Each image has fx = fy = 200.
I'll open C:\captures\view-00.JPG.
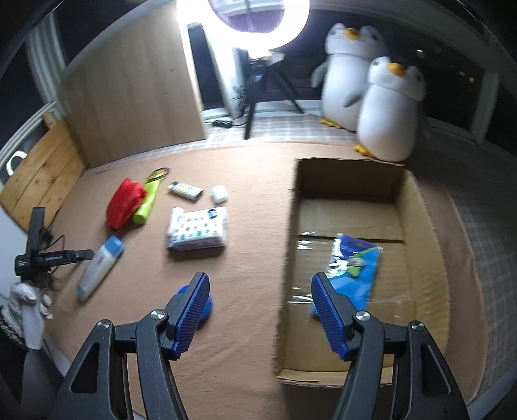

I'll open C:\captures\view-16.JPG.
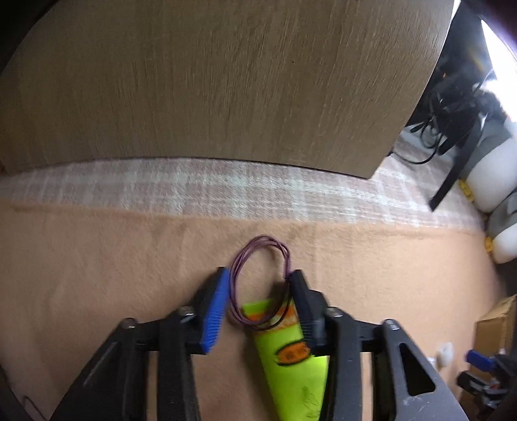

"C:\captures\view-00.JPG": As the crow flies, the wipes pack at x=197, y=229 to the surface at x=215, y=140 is 29.0 centimeters.
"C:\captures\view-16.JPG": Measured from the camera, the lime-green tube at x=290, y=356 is 9.6 centimeters away.
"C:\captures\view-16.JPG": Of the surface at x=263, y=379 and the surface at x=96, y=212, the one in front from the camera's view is the surface at x=263, y=379.
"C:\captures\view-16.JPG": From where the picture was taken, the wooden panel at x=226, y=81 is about 10.2 centimeters away.
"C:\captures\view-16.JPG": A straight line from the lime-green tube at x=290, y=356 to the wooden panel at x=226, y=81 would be 17.1 centimeters long.
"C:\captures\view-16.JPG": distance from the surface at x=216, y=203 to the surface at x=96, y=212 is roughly 10.2 centimeters
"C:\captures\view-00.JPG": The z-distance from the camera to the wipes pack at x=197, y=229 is 25.9 centimeters.
